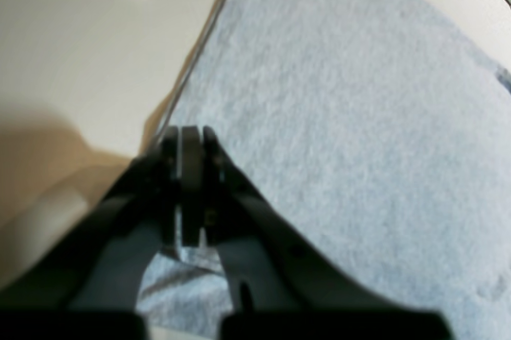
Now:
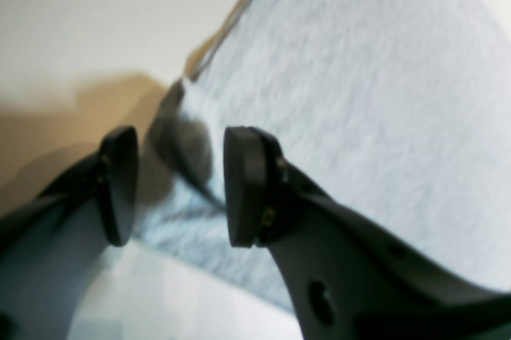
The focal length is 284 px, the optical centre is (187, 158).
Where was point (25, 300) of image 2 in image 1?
on the gripper
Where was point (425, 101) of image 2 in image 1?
[377, 119]
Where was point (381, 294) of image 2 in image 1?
on the gripper
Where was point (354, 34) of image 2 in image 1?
[300, 69]
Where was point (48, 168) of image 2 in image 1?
[26, 262]
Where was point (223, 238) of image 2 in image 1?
[203, 298]
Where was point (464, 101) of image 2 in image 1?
[414, 111]
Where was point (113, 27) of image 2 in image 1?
[71, 110]
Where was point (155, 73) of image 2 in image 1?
[117, 147]
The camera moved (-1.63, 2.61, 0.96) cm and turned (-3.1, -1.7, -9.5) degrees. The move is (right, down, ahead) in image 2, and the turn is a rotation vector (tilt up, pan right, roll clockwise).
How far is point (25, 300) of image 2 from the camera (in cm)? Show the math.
Match in image 1: it moves with the camera, so can't triangulate
Depth ≈ 6.0 cm
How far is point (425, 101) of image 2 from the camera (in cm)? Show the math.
Match in image 1: (377, 119)
Lens distortion: small
With the camera's turn undone = (377, 119) rotated by (3.1, 1.7, 9.5) degrees = (396, 136)
Shift in y = 136 − 101 = 35 px
Pixels from centre = 136 − 158 = -22 px
Depth = (focal length × move down − pixels from centre × move ahead) ÷ shift = (284 × 2.61 − (-22) × 0.96) ÷ 35 = (741.24 − (-21.12)) ÷ 35 = 762.36 ÷ 35 = 21.8 cm
